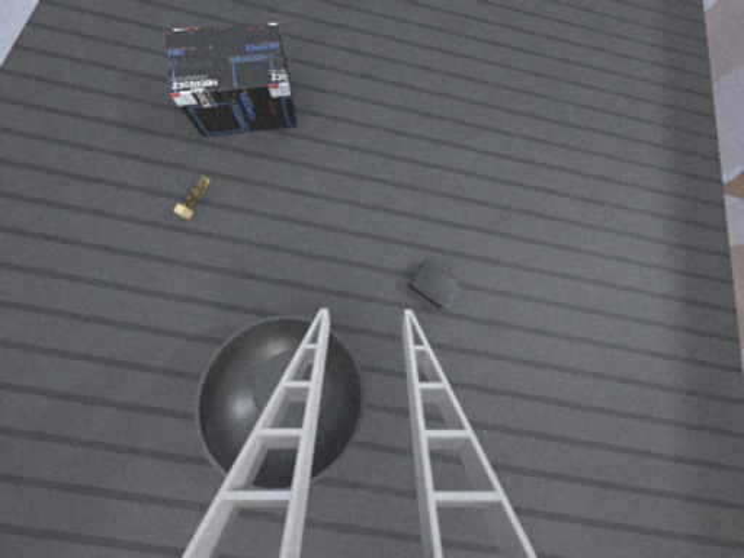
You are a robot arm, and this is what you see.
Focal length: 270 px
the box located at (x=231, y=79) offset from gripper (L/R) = Left by 4.5 in
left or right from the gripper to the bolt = Left
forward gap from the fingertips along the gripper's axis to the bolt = 5.4 in
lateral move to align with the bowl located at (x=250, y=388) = Left by 3.8 in
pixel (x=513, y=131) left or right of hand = Right
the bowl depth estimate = 8.6 in
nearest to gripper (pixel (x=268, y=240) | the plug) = The plug
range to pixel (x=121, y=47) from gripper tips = 15.2 in
